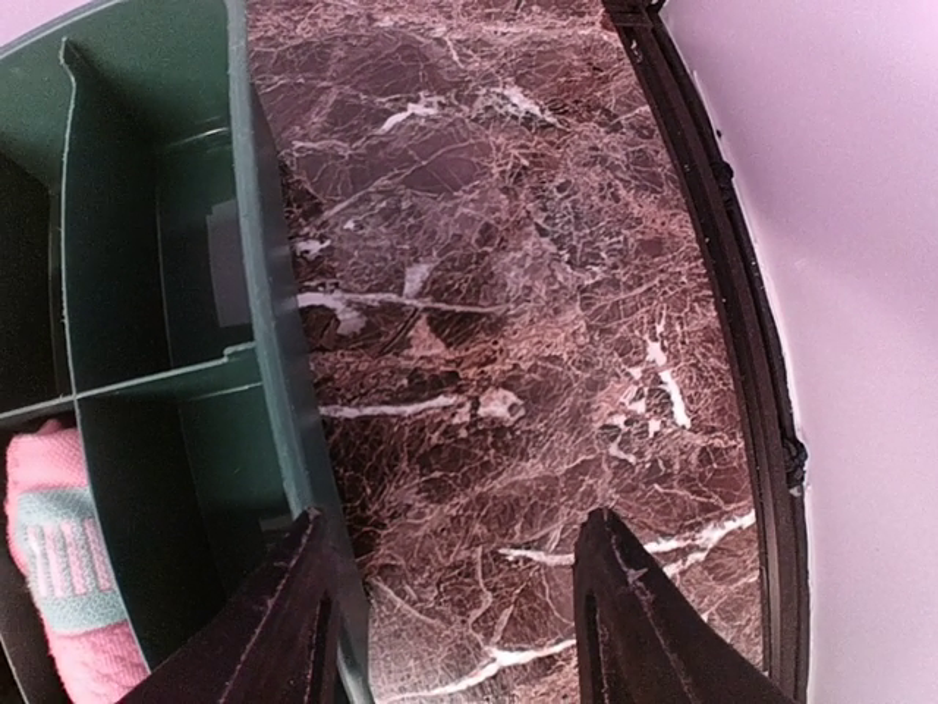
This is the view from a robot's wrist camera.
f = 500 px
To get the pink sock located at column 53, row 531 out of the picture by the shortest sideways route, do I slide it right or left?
Left.
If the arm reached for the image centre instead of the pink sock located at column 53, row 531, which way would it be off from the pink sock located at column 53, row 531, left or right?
Right.
